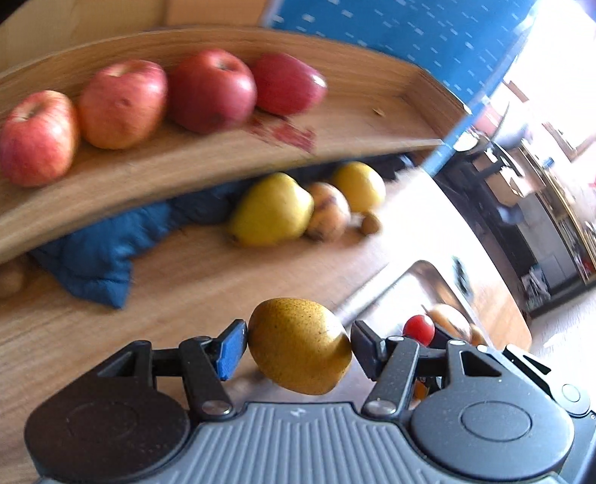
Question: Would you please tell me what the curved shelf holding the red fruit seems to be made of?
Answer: Light brown wood

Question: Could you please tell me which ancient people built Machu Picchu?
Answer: The Inca

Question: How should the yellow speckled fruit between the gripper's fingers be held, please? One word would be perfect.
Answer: Gently

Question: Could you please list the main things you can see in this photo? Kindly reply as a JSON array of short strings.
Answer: ["red apples", "dark red fruit", "wooden shelf", "yellow-green fruit", "brown onion-like item", "dark blue fabric", "metal tray", "small red tomato-like item", "black gripper", "wooden tabletop", "blue patterned surface"]

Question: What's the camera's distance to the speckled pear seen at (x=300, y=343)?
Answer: 12.8 cm

